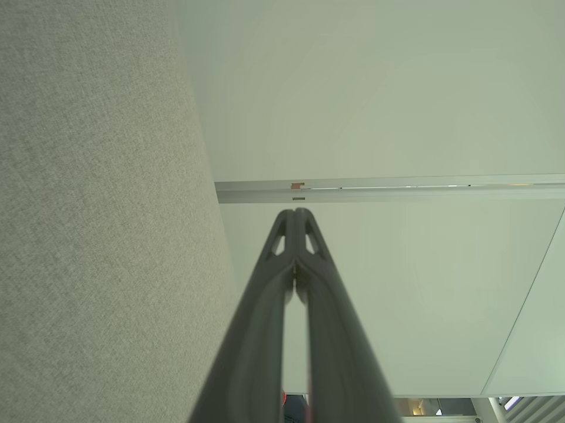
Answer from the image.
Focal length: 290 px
**Question:** At what distance from the camera does point (150,296) appear, in m? Leave out the unit.
**Answer:** 0.262

**Question:** how far between point (176,336) and point (482,367)
In m, please. Leave out the unit.
**Answer:** 1.164

**Question:** In this image, which is closer: point (97,69) or point (237,165)?
**Answer:** point (97,69)

**Question:** the camera and point (232,103) more than 0.3 meters apart? Yes or no?
**Answer:** yes

**Question:** Work out how far point (97,69) is from point (150,296). In m, please. Leave out the unit.
**Answer:** 0.191

